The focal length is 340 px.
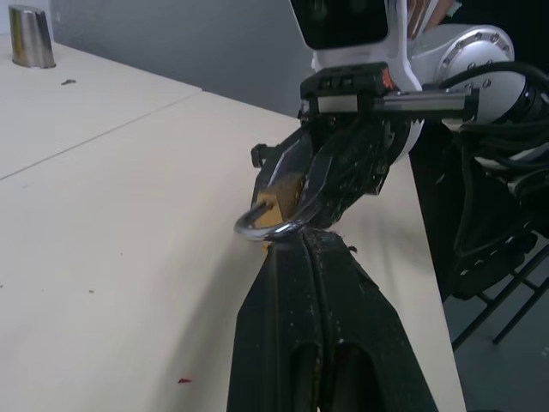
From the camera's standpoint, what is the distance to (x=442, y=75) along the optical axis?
218 mm

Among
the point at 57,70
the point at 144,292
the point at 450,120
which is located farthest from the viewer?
the point at 57,70

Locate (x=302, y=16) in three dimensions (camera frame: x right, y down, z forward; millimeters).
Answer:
(12, -84, 146)

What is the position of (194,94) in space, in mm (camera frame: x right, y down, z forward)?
(-133, -188, 555)

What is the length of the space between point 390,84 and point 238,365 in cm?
14.3

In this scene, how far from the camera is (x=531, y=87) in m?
0.23

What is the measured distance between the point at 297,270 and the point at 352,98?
10.4cm

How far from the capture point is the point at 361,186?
13.8cm

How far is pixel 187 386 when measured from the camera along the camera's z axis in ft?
0.56

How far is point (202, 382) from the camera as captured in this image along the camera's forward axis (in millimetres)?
175

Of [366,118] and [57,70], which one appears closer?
[366,118]

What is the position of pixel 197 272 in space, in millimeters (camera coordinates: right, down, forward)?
(-54, 45, 236)

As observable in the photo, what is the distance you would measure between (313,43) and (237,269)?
0.16 meters

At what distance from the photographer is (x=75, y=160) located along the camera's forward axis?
31.5 cm

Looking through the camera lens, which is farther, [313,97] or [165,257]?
[165,257]

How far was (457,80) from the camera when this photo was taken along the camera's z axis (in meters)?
0.22

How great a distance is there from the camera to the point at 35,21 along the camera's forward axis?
0.49m

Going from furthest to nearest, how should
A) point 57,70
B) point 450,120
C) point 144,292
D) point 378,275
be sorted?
point 57,70 → point 378,275 → point 144,292 → point 450,120

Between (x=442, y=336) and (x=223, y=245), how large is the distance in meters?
0.17

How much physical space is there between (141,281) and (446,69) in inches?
9.49

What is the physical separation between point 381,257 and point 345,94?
0.19 m

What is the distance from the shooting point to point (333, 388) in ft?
0.20

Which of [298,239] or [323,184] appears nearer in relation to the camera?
[298,239]
